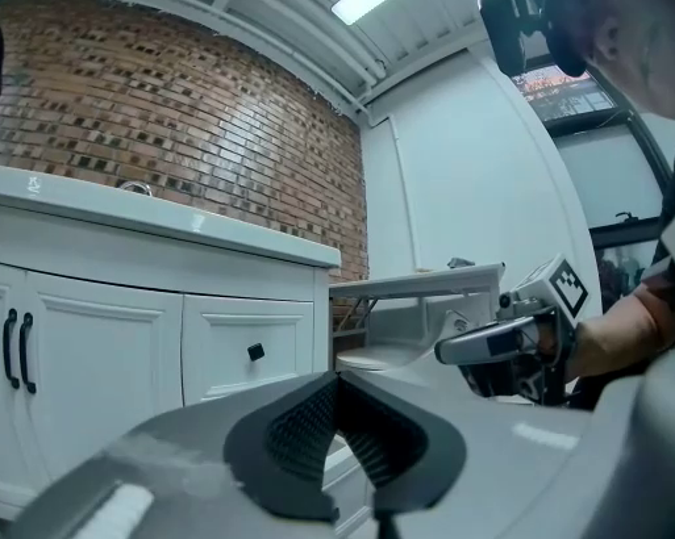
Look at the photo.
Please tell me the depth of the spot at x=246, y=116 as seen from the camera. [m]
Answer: 0.871
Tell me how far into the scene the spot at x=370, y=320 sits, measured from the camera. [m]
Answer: 1.278
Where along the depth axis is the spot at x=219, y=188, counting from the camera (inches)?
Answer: 29.9
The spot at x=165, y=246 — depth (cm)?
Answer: 27.7
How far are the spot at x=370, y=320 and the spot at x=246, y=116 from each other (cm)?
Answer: 144.0
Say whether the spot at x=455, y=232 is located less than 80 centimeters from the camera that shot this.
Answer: No.
